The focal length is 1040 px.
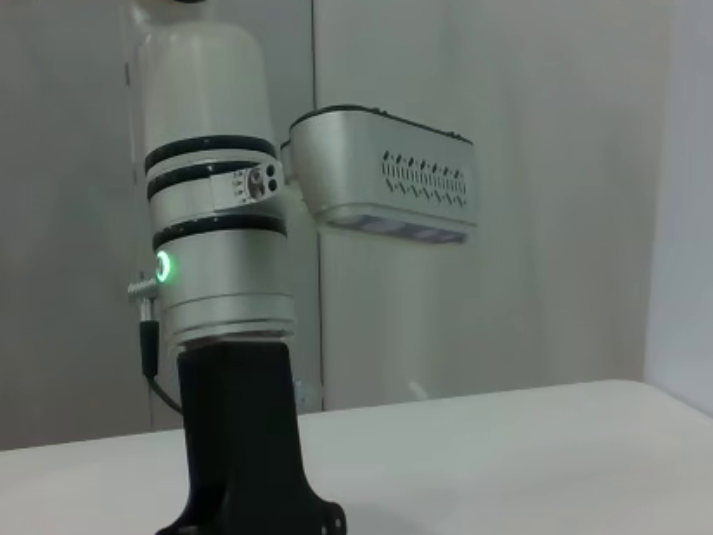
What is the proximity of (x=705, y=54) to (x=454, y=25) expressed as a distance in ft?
2.37

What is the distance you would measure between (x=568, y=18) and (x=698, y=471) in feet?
2.14

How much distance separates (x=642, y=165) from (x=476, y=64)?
14.66 inches

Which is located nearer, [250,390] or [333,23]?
[250,390]

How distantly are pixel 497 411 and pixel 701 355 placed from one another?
15.4 cm

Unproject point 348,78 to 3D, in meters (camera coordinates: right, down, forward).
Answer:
(-0.014, -0.330, 1.831)

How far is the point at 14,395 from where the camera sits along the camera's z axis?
76.27 inches

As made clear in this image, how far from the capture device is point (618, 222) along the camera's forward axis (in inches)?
44.56

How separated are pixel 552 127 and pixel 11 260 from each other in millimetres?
1079

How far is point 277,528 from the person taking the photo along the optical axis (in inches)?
15.83

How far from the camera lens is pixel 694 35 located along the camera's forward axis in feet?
2.50

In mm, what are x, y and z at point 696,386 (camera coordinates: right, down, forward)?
(250, 88, 783)

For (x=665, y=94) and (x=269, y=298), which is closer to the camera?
(x=269, y=298)

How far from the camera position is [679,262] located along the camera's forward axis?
791 millimetres

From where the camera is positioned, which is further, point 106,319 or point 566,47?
point 106,319

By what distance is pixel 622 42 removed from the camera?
1.10 meters

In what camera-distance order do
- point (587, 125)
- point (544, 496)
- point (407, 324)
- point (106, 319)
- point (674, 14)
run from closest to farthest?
point (544, 496) < point (674, 14) < point (587, 125) < point (407, 324) < point (106, 319)

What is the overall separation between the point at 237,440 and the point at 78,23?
5.133 feet

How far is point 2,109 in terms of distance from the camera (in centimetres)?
182.3

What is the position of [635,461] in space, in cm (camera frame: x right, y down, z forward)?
(18.2, 12.7, 69.2)

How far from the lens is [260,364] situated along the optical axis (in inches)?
16.09

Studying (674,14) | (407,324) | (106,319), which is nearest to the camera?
(674,14)

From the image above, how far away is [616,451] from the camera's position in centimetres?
70.7
